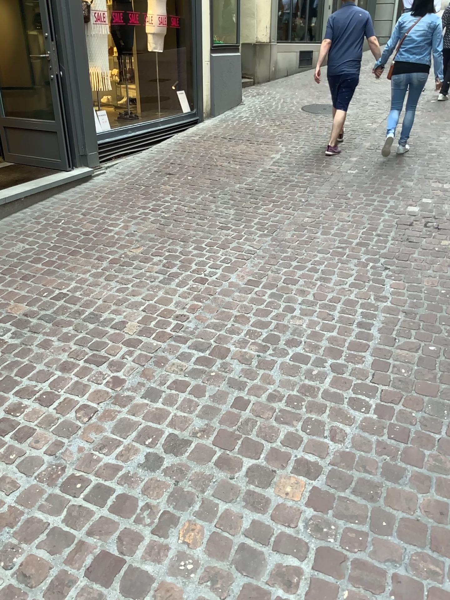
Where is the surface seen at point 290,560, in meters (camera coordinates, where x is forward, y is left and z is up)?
(1.60, -0.21, -0.86)

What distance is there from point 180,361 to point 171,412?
38 centimetres

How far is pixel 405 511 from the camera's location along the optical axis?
173cm

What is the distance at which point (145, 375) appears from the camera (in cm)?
245

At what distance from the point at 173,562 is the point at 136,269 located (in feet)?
6.99

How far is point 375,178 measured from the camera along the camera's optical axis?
16.2ft

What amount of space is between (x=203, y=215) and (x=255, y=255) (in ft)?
2.87

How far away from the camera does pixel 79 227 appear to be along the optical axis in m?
4.07

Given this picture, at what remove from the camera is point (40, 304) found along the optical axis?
9.97ft

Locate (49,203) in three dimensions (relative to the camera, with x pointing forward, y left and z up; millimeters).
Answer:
(4531, 1591, 815)

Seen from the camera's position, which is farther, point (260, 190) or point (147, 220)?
point (260, 190)

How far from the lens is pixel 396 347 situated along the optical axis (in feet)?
8.41

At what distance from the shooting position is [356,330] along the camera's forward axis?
270 cm

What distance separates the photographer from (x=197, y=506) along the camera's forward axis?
1.77 metres

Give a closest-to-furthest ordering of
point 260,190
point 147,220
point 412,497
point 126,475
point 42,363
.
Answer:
point 412,497
point 126,475
point 42,363
point 147,220
point 260,190

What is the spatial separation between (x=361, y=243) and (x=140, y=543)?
269 centimetres

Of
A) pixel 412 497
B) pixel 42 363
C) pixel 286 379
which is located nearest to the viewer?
pixel 412 497

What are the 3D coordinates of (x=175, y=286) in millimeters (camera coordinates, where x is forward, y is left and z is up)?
(3205, 311, 48)

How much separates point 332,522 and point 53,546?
3.10 feet

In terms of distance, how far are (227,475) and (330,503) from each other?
389mm

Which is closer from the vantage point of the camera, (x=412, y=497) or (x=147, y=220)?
(x=412, y=497)

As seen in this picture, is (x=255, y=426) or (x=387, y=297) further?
(x=387, y=297)

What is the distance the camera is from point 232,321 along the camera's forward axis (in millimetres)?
2834
